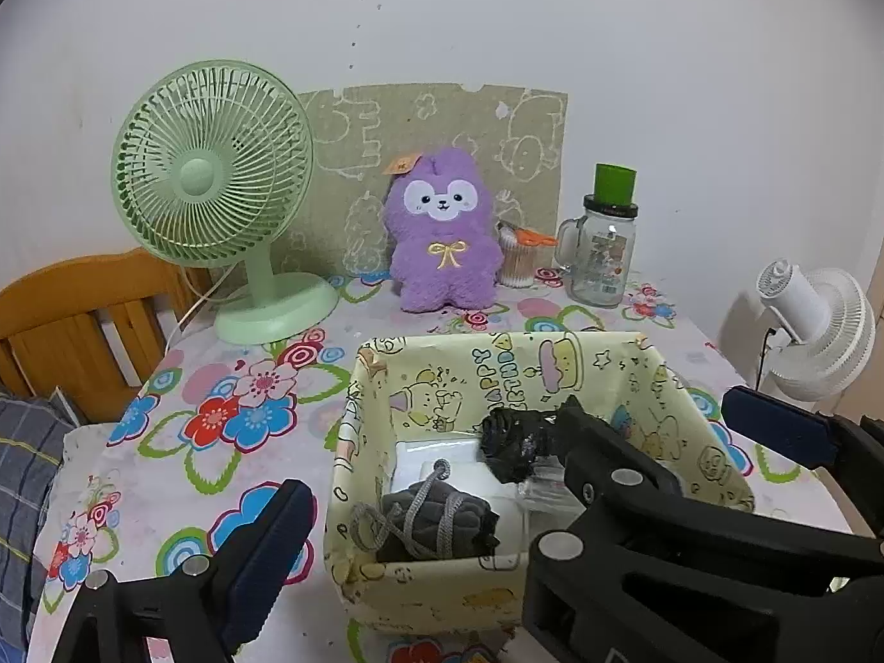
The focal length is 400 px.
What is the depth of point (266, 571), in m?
0.08
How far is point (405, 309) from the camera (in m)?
0.48
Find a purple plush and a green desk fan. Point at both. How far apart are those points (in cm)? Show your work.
Purple plush: at (438, 214), depth ≈ 44.2 cm
Green desk fan: at (214, 147), depth ≈ 25.4 cm
Difference in the image plane ≈ 19.1 cm
Depth difference = 44.2 - 25.4 = 18.8 cm
Total distance = √(difference in the image plane² + depth difference²) = √(19.1² + 18.8²) = 26.8 cm
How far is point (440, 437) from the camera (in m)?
0.29
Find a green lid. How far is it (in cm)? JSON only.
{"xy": [612, 182], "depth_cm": 40.7}
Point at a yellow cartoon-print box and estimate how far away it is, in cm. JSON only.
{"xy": [435, 387], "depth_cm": 26.1}
